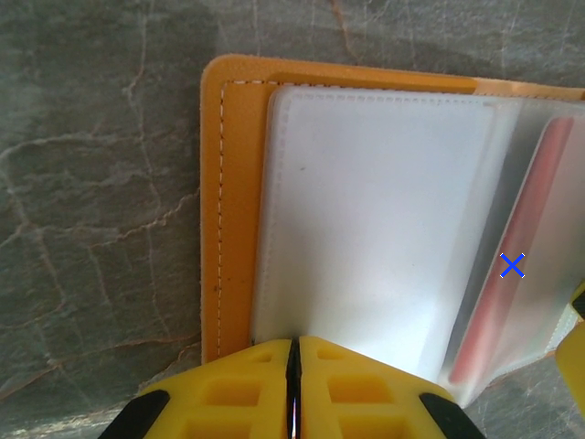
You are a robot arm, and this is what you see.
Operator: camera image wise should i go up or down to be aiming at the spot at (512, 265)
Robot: up
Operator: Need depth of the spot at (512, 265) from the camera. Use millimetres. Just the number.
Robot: 107
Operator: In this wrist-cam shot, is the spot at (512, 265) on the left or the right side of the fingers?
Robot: right
